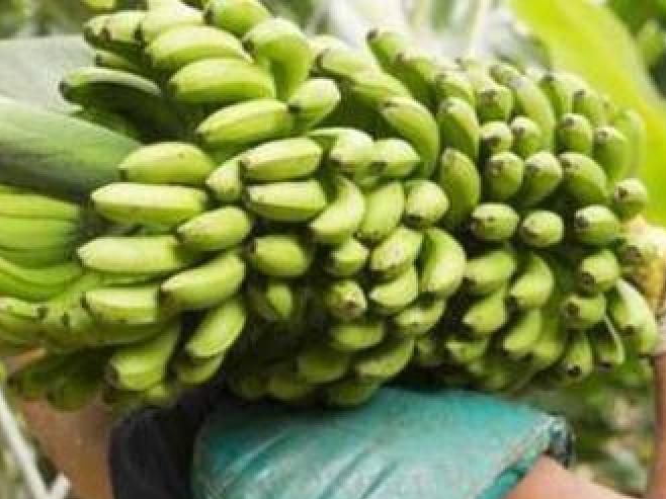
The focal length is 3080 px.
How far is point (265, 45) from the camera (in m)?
3.204
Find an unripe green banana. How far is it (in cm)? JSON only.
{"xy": [149, 203], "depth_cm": 309.2}
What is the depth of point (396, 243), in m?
3.168
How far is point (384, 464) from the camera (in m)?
3.280
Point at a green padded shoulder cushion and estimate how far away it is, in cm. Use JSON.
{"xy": [348, 498], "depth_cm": 325.8}
